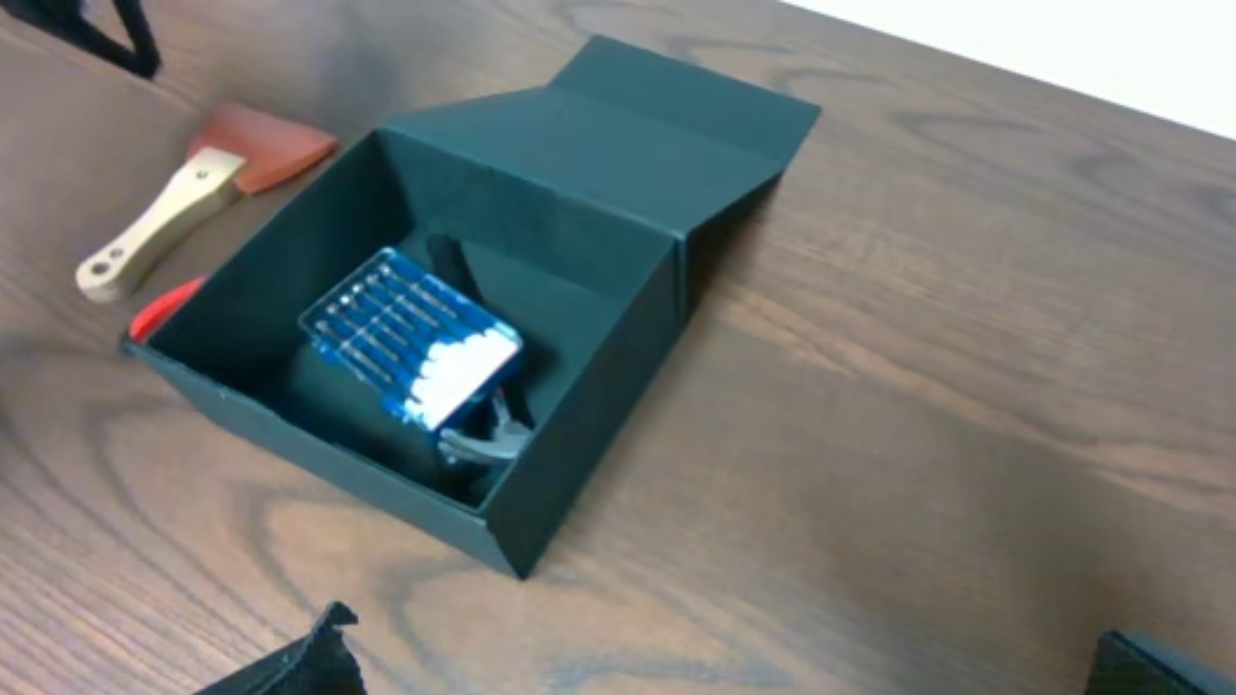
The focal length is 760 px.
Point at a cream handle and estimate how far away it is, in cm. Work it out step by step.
Pixel: (200, 190)
Edges: (90, 298), (236, 156)
Span in the image = √((236 - 90)² + (298 - 156)²) = 204 px
Physical span ≈ 12.7 cm
Distance from the camera = focal length · physical span / span in the image = 760 · 12.7 / 204 = 47.3 cm
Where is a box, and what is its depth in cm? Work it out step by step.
Pixel: (579, 174)
Edges: (343, 156), (664, 358)
Span in the image = √((664 - 343)² + (358 - 156)²) = 379 px
Physical span ≈ 21.6 cm
Distance from the camera = focal length · physical span / span in the image = 760 · 21.6 / 379 = 43.3 cm
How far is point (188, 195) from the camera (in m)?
0.48
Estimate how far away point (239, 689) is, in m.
0.07
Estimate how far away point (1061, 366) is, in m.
0.47
